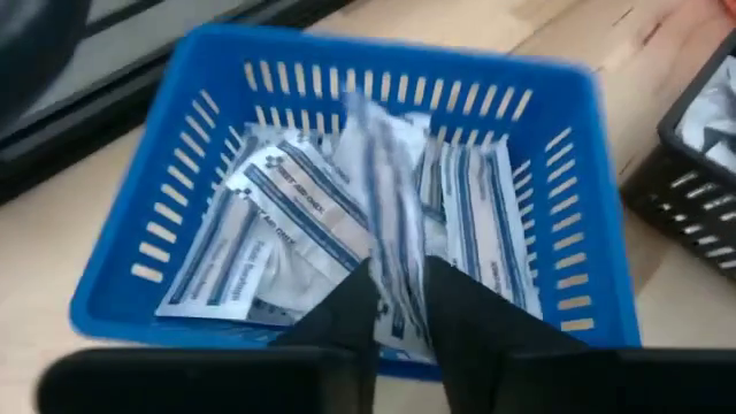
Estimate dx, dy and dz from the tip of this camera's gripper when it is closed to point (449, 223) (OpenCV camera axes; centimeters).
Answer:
(2.2, -1.4, 4.3)

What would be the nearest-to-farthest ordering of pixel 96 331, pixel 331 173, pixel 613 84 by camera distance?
pixel 96 331
pixel 331 173
pixel 613 84

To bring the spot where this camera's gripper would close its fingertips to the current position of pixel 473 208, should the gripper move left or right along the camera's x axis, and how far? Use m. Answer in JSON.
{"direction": "right", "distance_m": 0.033}

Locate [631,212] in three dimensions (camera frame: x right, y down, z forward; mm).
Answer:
(129, 1, 182)

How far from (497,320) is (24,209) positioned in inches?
8.40

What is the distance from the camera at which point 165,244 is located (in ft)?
0.42

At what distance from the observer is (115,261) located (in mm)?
110

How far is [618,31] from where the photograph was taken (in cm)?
24.1

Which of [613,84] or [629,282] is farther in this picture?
[613,84]

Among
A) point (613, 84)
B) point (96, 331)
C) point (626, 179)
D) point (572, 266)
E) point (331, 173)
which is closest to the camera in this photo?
point (96, 331)

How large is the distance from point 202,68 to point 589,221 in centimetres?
14.9

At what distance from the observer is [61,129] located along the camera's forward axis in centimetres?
17.8

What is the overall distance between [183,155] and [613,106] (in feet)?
0.74

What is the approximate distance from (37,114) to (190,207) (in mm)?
110

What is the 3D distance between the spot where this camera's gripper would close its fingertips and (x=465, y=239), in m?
0.05

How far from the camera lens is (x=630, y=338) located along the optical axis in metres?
0.10

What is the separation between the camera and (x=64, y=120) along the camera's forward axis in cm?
18.1

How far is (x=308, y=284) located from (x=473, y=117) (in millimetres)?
96

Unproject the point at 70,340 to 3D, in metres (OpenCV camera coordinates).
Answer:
(-0.121, 0.053, 0.148)

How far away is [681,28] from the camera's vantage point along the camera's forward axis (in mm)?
244

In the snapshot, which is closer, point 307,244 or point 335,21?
point 307,244

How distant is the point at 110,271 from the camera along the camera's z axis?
108 mm

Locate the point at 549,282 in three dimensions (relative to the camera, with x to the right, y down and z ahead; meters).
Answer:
(0.066, 0.027, 0.137)

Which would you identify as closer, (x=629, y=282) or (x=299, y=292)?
(x=629, y=282)

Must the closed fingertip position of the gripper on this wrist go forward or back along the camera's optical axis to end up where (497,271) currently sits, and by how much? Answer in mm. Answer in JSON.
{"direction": "forward", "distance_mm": 37}

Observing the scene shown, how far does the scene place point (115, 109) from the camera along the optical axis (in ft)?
0.61

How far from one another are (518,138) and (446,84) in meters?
0.04
